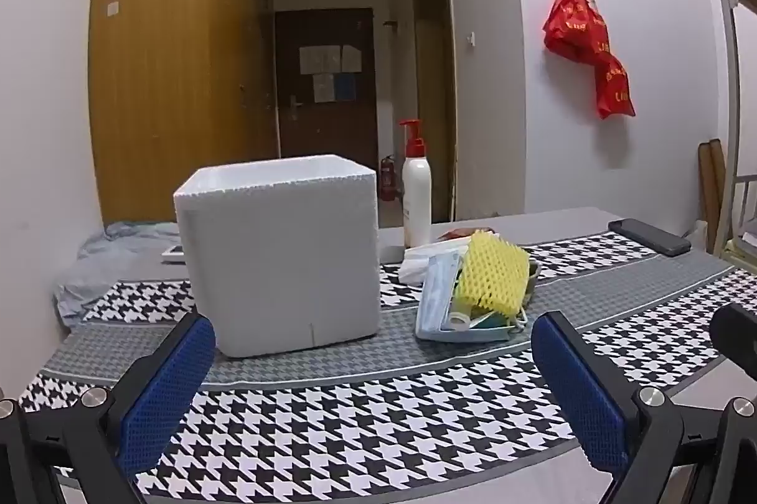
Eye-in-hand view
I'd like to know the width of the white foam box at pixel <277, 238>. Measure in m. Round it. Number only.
0.17
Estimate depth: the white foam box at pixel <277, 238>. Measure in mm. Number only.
310
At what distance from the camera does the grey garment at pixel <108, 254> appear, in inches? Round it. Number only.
47
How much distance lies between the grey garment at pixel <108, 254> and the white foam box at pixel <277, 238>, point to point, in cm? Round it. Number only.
128
